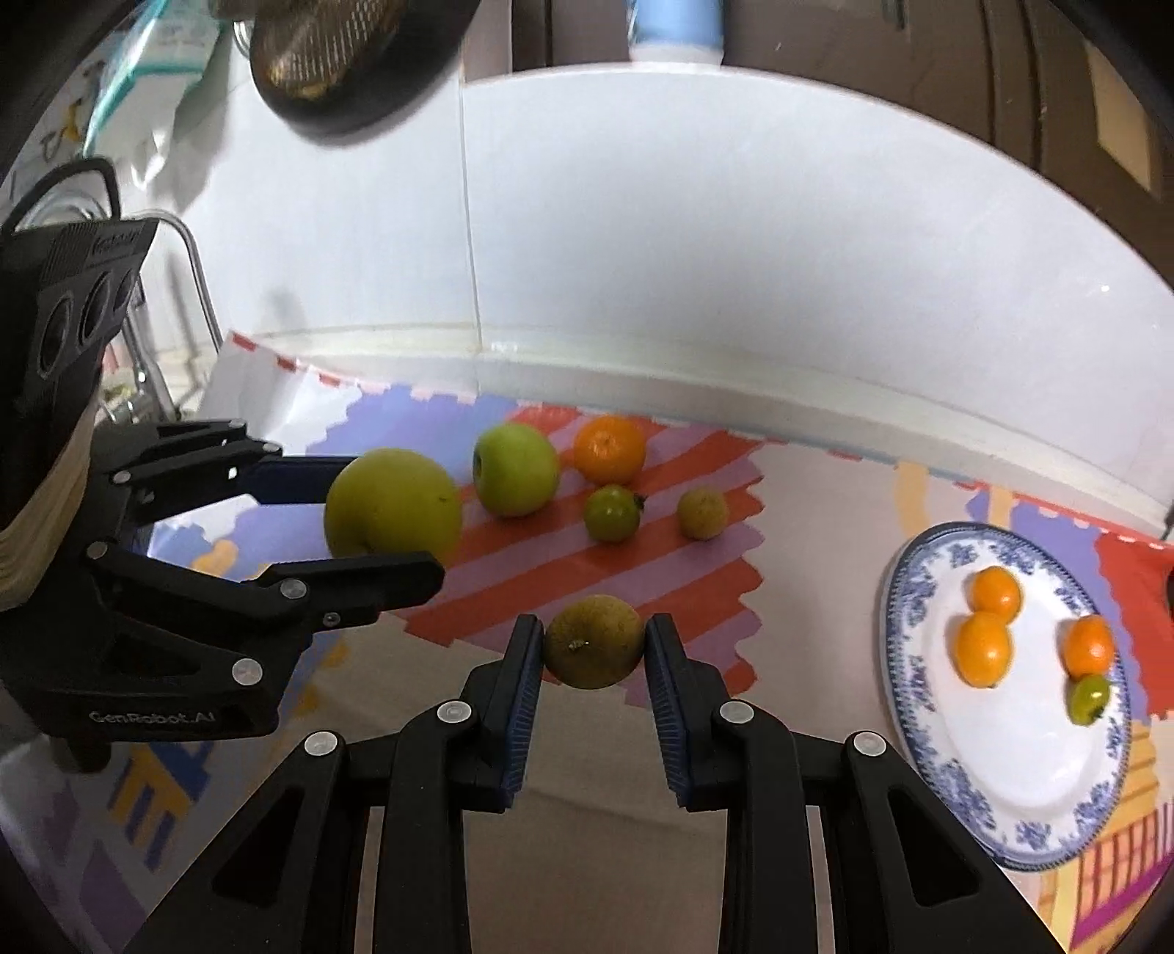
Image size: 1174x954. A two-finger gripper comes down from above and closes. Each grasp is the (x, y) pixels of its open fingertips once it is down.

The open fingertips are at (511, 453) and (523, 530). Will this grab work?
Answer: Yes

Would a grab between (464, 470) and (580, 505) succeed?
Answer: Yes

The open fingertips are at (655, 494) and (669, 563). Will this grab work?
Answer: No

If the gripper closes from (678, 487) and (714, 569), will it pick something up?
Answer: Yes

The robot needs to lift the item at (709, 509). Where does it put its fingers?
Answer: [[665, 528], [734, 522]]

